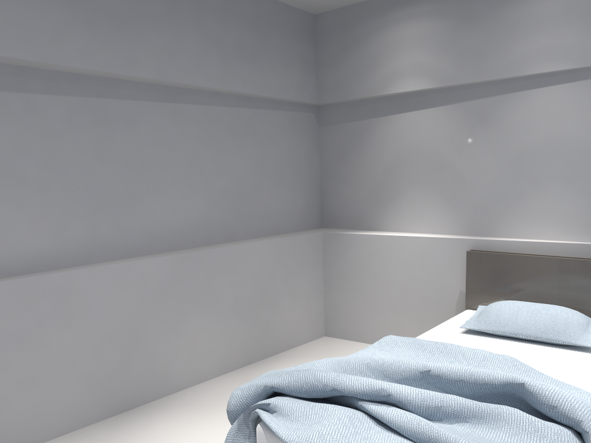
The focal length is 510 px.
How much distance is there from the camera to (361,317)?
4186 millimetres

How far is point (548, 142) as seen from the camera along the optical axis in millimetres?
3377

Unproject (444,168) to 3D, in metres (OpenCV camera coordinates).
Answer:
(1.12, -0.40, 3.86)

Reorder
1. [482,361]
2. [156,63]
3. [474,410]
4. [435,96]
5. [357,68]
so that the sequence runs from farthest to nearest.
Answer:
[357,68] > [435,96] > [156,63] > [482,361] > [474,410]

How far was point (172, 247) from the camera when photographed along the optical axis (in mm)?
3447

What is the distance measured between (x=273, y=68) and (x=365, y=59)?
0.75m

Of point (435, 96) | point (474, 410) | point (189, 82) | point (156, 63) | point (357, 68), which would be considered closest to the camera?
point (474, 410)

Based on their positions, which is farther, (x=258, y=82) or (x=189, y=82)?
(x=258, y=82)

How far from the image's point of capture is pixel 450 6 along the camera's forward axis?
3644 millimetres

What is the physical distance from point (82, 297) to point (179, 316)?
66cm

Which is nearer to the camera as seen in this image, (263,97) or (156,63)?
(156,63)

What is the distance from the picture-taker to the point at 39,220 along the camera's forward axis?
2.78 metres

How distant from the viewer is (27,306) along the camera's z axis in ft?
8.70

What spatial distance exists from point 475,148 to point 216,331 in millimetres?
2259

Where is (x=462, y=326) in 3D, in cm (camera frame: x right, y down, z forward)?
(99, 62, 303)

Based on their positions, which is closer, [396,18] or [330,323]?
[396,18]

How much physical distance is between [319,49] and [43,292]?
293cm

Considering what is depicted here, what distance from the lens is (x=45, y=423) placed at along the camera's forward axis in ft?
9.00

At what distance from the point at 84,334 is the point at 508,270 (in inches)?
105

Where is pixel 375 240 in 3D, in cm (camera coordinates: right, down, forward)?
(63, 15, 405)

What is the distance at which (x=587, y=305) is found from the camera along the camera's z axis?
3.10 meters

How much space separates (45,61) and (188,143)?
108 cm

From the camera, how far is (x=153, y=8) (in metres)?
3.12
